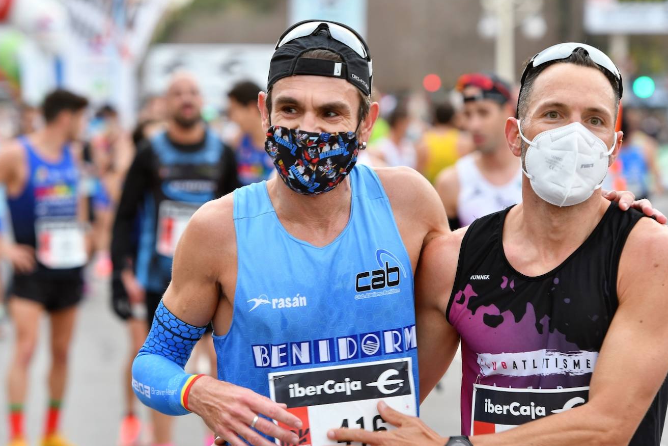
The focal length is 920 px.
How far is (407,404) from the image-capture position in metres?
2.68

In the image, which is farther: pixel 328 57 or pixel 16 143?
pixel 16 143

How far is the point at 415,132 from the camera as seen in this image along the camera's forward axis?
20706 mm

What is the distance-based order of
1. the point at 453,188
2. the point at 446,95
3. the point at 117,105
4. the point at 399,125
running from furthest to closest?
the point at 446,95, the point at 117,105, the point at 399,125, the point at 453,188

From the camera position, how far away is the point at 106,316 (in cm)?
1095

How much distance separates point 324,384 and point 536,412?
0.59 m

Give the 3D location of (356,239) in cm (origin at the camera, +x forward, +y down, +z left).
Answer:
(274, 5, -7)

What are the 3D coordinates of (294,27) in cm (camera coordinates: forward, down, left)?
(281, -59, 12)

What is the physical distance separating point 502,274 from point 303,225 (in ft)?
1.98

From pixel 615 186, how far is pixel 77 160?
519cm

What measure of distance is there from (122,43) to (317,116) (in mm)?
23006

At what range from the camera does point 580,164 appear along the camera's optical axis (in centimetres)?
248

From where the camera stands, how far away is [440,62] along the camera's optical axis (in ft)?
167

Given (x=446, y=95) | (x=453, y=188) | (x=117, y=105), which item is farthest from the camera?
(x=446, y=95)

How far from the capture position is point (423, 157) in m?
10.4

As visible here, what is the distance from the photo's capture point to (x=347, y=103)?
2665 millimetres

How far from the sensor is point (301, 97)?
2.63 meters

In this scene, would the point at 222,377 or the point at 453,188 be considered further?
the point at 453,188

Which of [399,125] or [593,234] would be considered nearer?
[593,234]

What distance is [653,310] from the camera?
7.85 feet

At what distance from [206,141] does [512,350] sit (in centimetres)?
384

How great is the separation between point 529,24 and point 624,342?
2916 centimetres

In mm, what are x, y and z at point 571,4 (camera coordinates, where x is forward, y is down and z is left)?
(47700, -11287, -12273)
